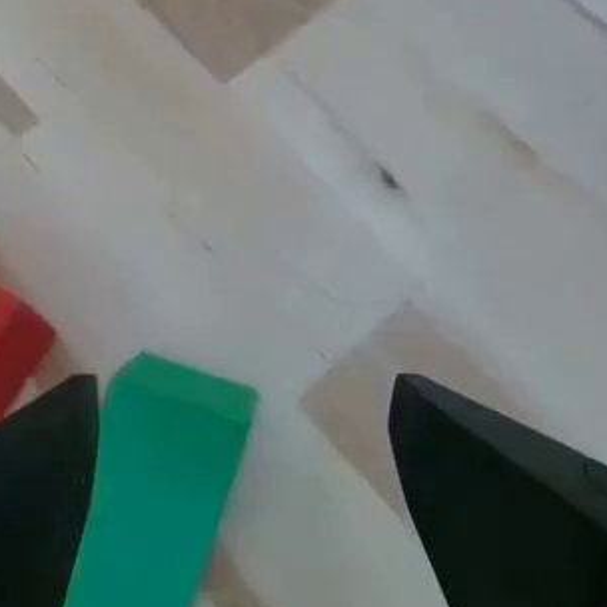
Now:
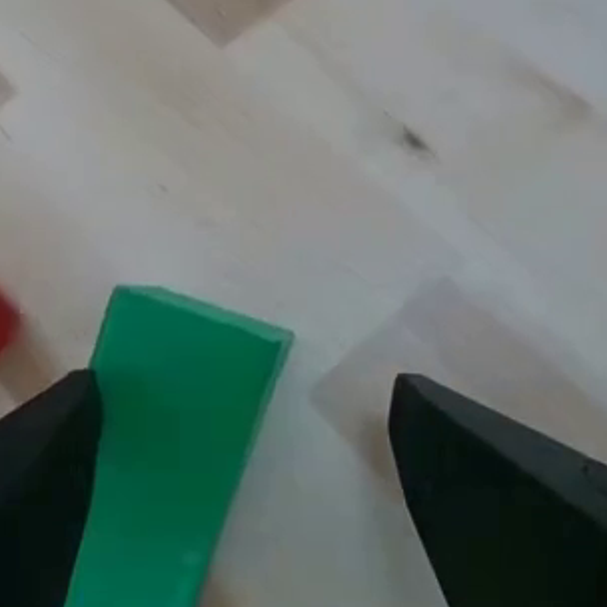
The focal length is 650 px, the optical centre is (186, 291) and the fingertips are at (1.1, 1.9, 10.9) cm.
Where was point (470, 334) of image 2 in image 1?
[427, 350]
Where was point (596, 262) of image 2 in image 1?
[528, 291]
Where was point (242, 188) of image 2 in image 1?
[242, 218]
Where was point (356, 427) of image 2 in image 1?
[337, 429]
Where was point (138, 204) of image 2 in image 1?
[151, 231]
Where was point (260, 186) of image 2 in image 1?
[257, 216]
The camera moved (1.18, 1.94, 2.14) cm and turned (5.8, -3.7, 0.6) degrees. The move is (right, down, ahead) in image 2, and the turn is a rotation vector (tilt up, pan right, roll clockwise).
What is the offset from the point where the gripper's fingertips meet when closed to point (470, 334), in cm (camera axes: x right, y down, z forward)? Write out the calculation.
Match in image 1: (427, 350)
Lens distortion: small
With the camera's turn undone = (427, 350) rotated by (-5.8, 3.7, -0.6) degrees = (481, 417)
Shift in y = 417 − 334 = 83 px
Pixels from centre = 417 − 291 = 126 px
Depth = (focal length × move down − pixels from centre × move ahead) ÷ shift = (650 × 1.94 − 126 × 2.14) ÷ 83 = (1261 − 269.64) ÷ 83 = 991.36 ÷ 83 = 11.9 cm
Right of the camera = (x − centre x) × depth ÷ focal length = (470 − 186) × 11.9 ÷ 650 = 5.2 cm
Down from the camera = (y − centre y) × depth ÷ focal length = (334 − 291) × 11.9 ÷ 650 = 0.8 cm
Offset = (right, down, depth) − fingertips = (5.2, 0.8, 11.9) − (1.1, 1.9, 10.9) = (4.1, -1.1, 1.0) cm
Between the fingers? maybe
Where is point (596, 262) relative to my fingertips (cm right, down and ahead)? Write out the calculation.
Match in image 1: (528, 291)
Lens distortion: small
With the camera's turn undone = (528, 291) rotated by (-5.8, 3.7, -0.6) degrees = (586, 354)
Shift in y = 354 − 262 = 92 px
Pixels from centre = 354 − 291 = 63 px
Depth = (focal length × move down − pixels from centre × move ahead) ÷ shift = (650 × 1.94 − 63 × 2.14) ÷ 92 = (1261 − 134.82) ÷ 92 = 1126.18 ÷ 92 = 12.2 cm
Right of the camera = (x − centre x) × depth ÷ focal length = (596 − 186) × 12.2 ÷ 650 = 7.7 cm
Down from the camera = (y − centre y) × depth ÷ focal length = (262 − 291) × 12.2 ÷ 650 = -0.5 cm
Offset = (right, down, depth) − fingertips = (7.7, -0.5, 12.2) − (1.1, 1.9, 10.9) = (6.6, -2.4, 1.3) cm
Between the fingers? no
